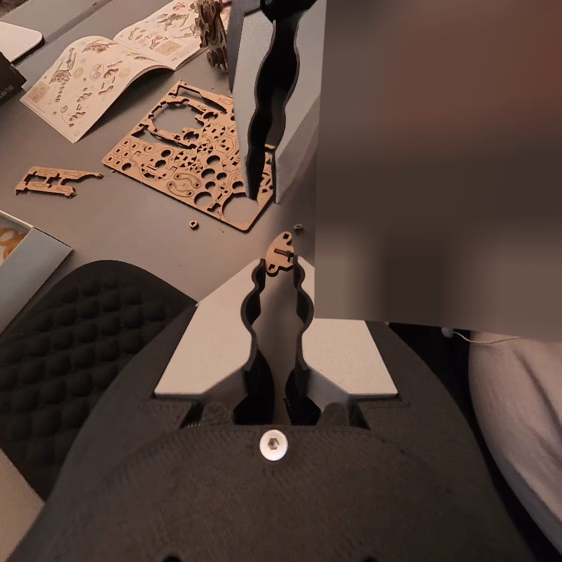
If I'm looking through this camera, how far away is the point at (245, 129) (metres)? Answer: 0.142 m
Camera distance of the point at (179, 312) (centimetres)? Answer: 15.3 cm
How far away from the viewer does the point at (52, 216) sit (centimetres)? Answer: 22.1 cm
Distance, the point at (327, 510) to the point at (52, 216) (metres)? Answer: 0.302 m
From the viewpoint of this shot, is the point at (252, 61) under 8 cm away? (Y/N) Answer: N
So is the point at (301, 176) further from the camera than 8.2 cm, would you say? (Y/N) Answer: Y
